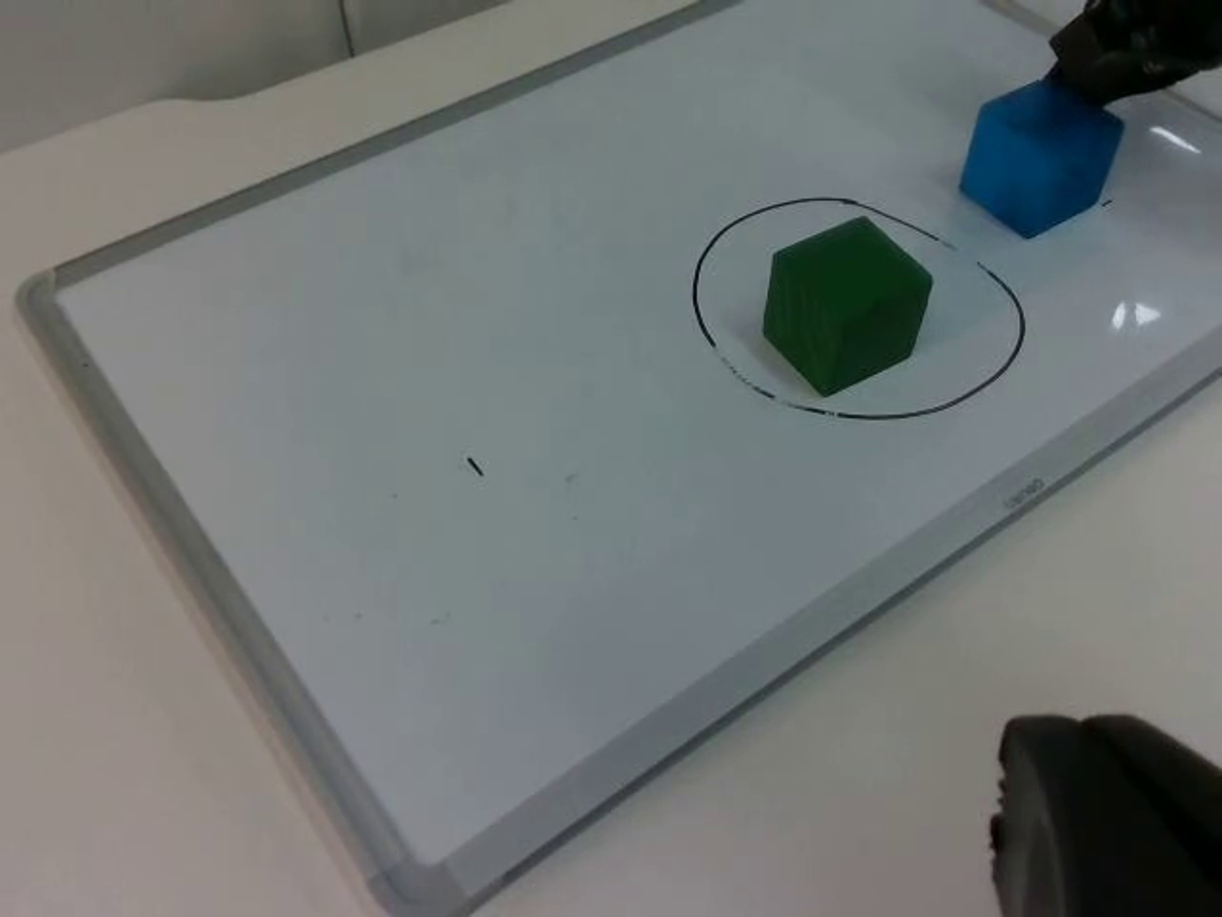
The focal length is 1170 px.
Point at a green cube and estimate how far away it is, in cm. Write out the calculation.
Pixel: (846, 291)
Edges: (789, 248), (901, 360)
Apparent size = √((901 − 789)² + (360 − 248)²) = 158 px
Real size ≈ 7.2 cm
Depth = focal length × real size ÷ apparent size = 1170 × 7.2 ÷ 158 = 53.3 cm
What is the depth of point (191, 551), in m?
0.475
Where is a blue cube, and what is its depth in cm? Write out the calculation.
Pixel: (1041, 157)
Edges: (977, 123), (1100, 194)
Apparent size = √((1100 − 977)² + (194 − 123)²) = 142 px
Real size ≈ 7.1 cm
Depth = focal length × real size ÷ apparent size = 1170 × 7.1 ÷ 142 = 58.5 cm
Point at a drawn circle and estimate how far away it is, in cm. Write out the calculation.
Pixel: (974, 335)
Edges: (703, 252), (1000, 379)
Apparent size = √((1000 − 703)² + (379 − 252)²) = 323 px
Real size ≈ 15.6 cm
Depth = focal length × real size ÷ apparent size = 1170 × 15.6 ÷ 323 = 56.5 cm
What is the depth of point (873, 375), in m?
0.525
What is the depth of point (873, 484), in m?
0.488
